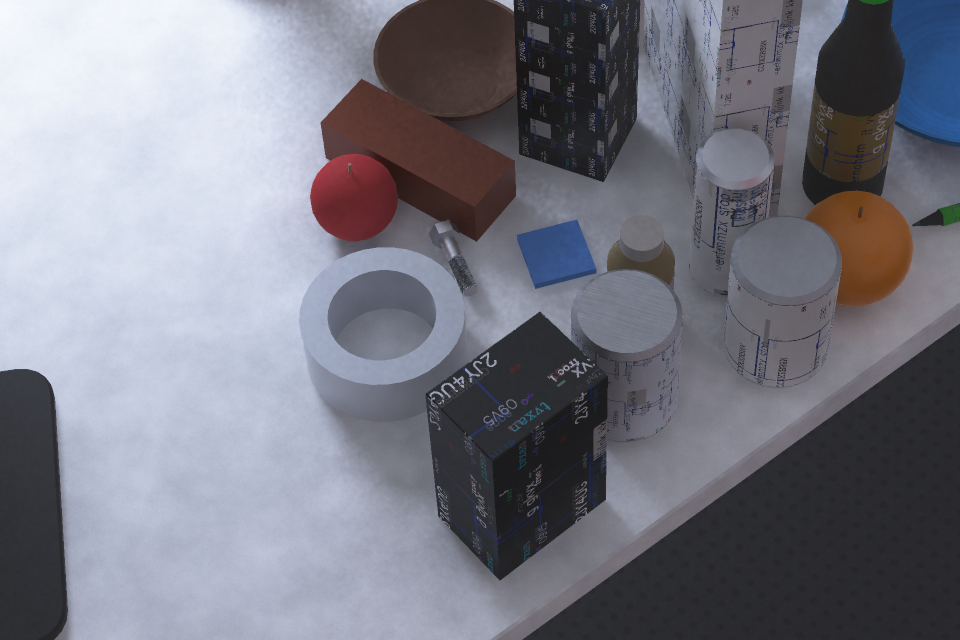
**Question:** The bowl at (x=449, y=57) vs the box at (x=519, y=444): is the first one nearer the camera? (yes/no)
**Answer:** no

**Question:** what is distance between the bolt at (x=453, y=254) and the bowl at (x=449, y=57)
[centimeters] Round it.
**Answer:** 20

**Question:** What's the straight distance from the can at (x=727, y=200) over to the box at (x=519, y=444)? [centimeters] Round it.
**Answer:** 26

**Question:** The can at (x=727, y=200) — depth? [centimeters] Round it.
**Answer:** 155

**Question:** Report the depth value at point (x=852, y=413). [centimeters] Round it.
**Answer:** 253

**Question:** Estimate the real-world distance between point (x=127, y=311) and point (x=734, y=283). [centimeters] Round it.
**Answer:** 44

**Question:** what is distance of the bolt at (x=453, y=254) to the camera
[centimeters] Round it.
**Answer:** 166

